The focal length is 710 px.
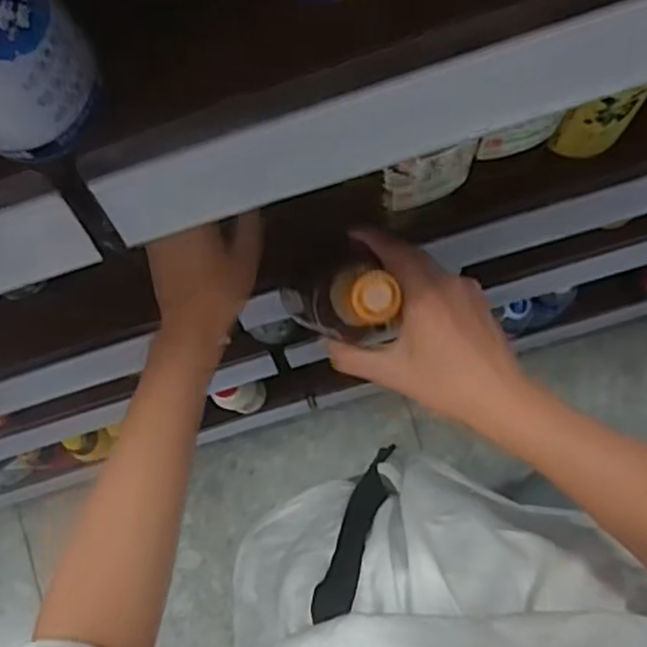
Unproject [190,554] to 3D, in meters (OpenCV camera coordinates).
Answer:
(-0.271, 0.475, 1.384)

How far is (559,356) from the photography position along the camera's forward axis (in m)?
1.40

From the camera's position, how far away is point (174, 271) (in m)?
0.43

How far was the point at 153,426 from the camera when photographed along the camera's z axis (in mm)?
417

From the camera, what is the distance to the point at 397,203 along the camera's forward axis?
513 mm

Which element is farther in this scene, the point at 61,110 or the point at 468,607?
the point at 468,607

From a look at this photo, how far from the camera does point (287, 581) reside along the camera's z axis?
440mm

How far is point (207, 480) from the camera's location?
1384 millimetres

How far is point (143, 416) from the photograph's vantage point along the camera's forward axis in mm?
417

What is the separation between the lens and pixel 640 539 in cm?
36.1

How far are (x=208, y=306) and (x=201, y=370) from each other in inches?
1.55

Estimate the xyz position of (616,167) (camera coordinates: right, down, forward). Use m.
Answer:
(0.230, -0.118, 0.595)

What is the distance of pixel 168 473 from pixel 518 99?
27.3 centimetres

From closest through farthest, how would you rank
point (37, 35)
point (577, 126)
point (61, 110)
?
1. point (37, 35)
2. point (61, 110)
3. point (577, 126)

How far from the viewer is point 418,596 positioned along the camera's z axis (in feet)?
1.24

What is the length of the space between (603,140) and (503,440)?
0.884ft

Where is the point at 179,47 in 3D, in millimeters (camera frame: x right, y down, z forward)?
(-66, -123, 341)

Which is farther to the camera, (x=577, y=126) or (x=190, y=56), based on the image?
(x=577, y=126)

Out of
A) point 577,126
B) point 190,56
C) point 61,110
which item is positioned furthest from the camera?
point 577,126

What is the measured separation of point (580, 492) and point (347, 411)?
41.02 inches

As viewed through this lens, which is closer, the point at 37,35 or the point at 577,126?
the point at 37,35

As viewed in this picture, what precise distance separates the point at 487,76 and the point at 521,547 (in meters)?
0.27

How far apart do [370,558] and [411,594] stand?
0.04m
